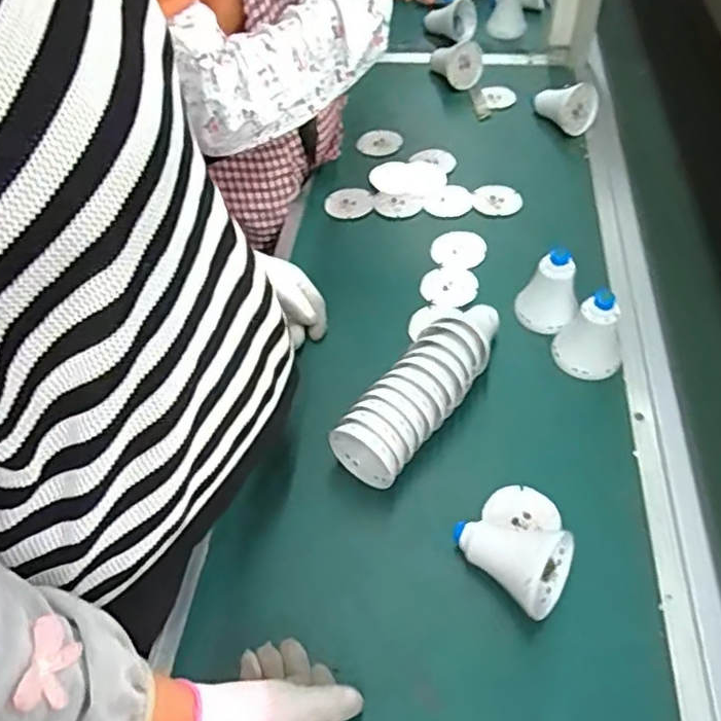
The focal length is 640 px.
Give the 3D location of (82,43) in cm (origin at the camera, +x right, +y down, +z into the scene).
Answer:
(-11.9, -13.6, 27.1)

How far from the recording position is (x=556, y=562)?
50.8cm

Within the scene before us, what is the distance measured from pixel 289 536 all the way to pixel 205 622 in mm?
94

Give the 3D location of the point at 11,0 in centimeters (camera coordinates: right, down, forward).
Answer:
(-13.6, -14.0, 24.5)

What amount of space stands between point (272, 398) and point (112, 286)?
0.200 m

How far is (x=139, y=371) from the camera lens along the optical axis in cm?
34.5

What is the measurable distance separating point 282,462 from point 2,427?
0.310 m

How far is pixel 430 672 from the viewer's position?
47.9 cm

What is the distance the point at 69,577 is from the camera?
0.391 metres

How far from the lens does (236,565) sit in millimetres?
542

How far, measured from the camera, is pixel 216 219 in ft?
1.285

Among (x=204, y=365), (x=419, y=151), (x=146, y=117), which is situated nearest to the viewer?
(x=146, y=117)

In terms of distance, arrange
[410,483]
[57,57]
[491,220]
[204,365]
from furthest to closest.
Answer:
[491,220], [410,483], [204,365], [57,57]

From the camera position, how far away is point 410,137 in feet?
2.898

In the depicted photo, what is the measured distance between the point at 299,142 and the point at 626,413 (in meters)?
0.482

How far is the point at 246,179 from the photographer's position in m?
0.762

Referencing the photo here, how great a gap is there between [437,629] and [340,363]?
270mm

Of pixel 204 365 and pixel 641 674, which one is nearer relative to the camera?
pixel 204 365

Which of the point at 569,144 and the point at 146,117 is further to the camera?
the point at 569,144

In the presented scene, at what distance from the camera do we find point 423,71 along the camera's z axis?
991 mm

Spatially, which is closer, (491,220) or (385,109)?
(491,220)

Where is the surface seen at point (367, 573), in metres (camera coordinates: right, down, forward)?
(0.006, 0.175, 0.535)

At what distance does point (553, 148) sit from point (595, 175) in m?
0.076
